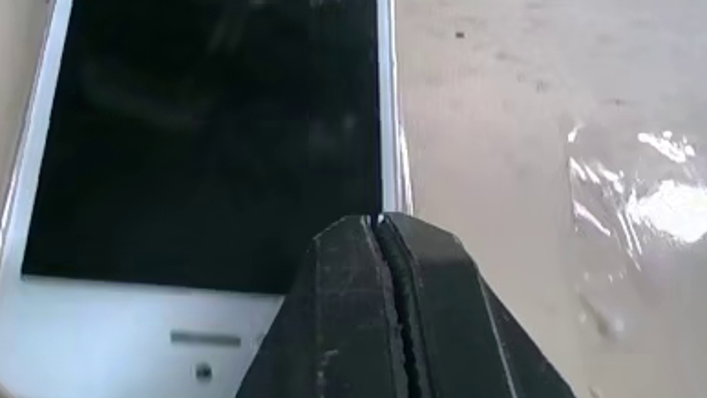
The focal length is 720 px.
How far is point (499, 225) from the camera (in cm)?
12.1
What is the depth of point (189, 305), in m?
0.099
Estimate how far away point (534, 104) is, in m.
0.136
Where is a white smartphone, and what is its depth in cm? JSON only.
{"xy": [212, 117], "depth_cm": 11.3}
